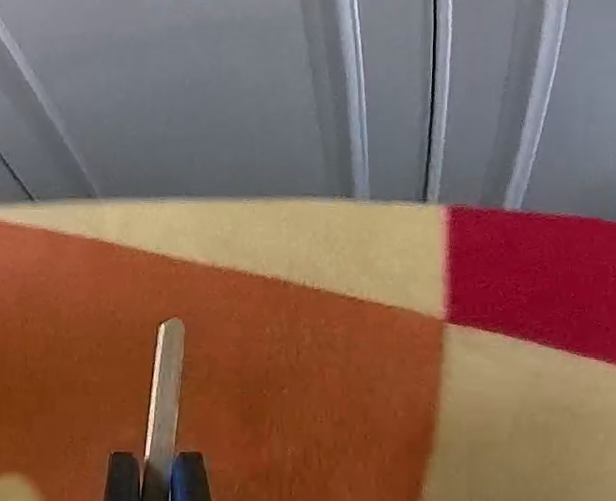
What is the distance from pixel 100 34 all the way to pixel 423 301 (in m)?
0.371

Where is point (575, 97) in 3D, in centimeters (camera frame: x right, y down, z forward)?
(24.2, -13.6, 46.1)

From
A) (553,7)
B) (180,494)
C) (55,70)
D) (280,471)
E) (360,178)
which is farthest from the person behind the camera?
(360,178)

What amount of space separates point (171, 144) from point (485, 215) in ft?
1.327

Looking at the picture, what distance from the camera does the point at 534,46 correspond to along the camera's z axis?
42.5 centimetres

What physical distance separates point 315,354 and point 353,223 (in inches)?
2.11

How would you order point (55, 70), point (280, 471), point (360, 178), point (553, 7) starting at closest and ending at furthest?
point (280, 471) → point (553, 7) → point (55, 70) → point (360, 178)

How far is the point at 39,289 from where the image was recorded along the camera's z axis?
0.693 feet

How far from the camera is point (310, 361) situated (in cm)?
18.6

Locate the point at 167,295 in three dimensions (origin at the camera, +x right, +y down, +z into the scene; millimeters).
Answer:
(-51, 16, 204)

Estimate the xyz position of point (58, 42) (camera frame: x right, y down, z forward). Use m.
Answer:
(-0.200, -0.184, 0.441)

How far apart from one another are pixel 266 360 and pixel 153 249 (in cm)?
6.5

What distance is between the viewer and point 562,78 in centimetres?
44.6

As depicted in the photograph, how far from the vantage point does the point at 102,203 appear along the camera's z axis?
9.13 inches

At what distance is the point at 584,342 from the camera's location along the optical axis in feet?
0.599

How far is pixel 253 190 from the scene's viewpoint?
60.9 centimetres

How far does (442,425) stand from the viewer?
0.172m

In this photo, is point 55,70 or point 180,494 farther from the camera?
point 55,70

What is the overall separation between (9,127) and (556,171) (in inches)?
21.70

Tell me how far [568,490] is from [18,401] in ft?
0.629

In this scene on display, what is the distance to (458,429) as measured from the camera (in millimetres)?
171

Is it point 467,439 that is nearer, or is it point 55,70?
point 467,439

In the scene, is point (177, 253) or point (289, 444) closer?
point (289, 444)
